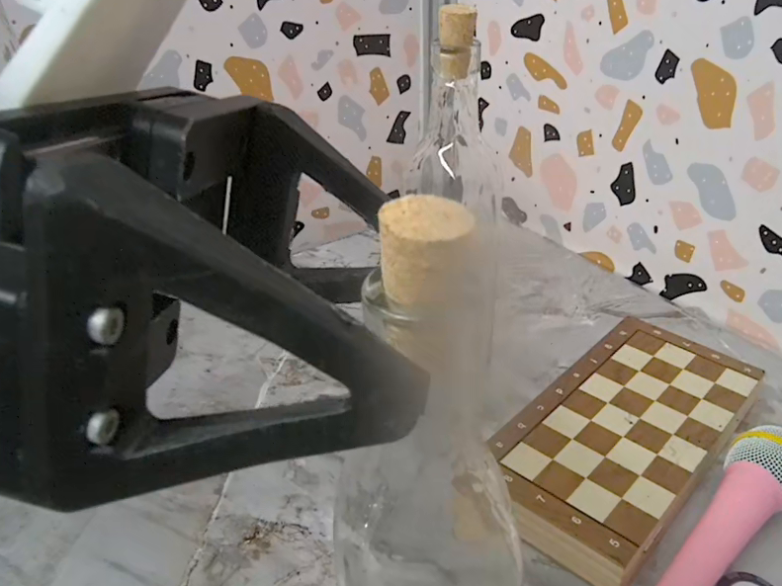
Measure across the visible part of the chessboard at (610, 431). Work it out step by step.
Physical size ~ 12.4 cm
Edges: (549, 386), (691, 491)
Size in pixels = sqrt((691 - 549)**2 + (491 - 386)**2) = 177 px
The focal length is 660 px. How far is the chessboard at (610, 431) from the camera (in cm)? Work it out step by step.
Distance from the camera = focal length * physical size / size in pixels = 660 * 12.4 / 177 = 46.2 cm
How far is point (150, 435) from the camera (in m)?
0.143
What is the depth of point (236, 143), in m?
0.186
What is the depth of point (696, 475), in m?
0.442
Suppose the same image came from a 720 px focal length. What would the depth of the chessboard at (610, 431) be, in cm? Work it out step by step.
Distance from the camera = focal length * physical size / size in pixels = 720 * 12.4 / 177 = 50.4 cm
